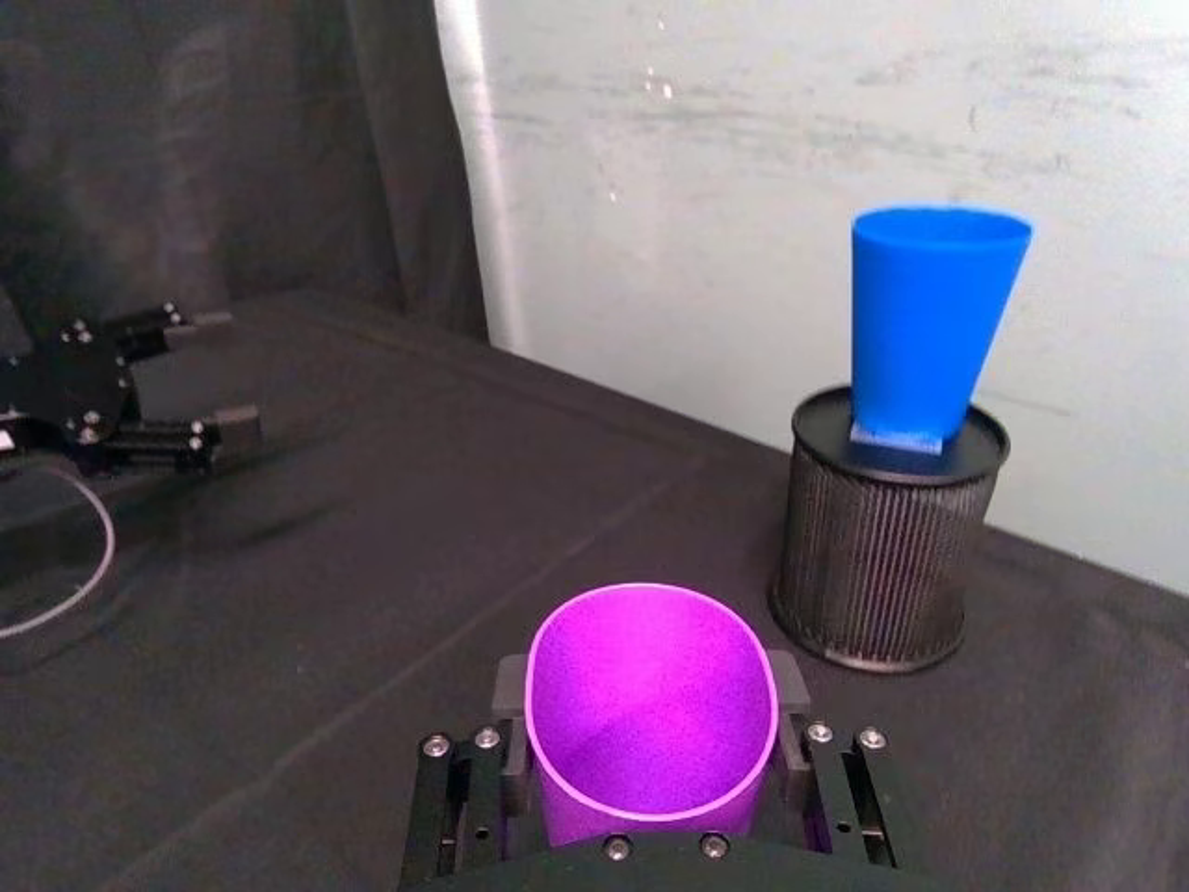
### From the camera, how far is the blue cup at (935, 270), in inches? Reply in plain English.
The depth of the blue cup at (935, 270) is 9.9 inches.

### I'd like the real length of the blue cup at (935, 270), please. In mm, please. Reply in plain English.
The actual length of the blue cup at (935, 270) is close to 95 millimetres.

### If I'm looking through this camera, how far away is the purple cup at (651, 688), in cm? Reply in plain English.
Seen from the camera, the purple cup at (651, 688) lies at a depth of 17.3 centimetres.

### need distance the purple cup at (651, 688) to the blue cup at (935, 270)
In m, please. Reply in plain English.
Measured in 3D, the distance from the purple cup at (651, 688) to the blue cup at (935, 270) is 0.177 metres.

